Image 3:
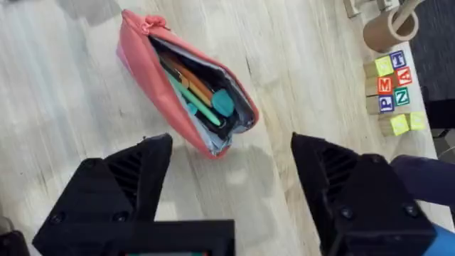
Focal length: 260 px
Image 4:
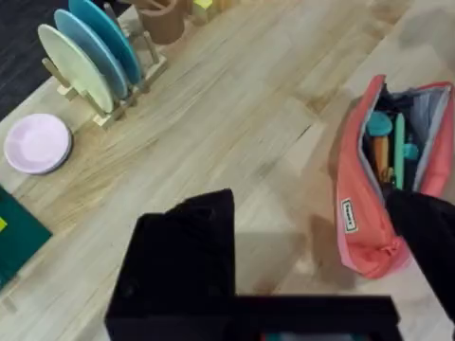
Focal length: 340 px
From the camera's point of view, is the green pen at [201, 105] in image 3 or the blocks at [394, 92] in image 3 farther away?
blocks

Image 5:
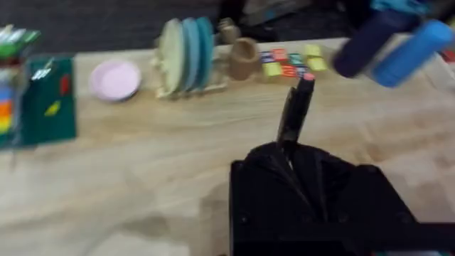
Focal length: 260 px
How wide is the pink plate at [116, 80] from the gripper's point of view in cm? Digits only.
8.6

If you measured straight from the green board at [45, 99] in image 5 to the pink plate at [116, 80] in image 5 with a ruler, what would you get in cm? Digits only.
11.3

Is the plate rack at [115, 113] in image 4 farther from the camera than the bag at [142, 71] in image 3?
yes

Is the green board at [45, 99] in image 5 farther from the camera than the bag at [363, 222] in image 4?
yes

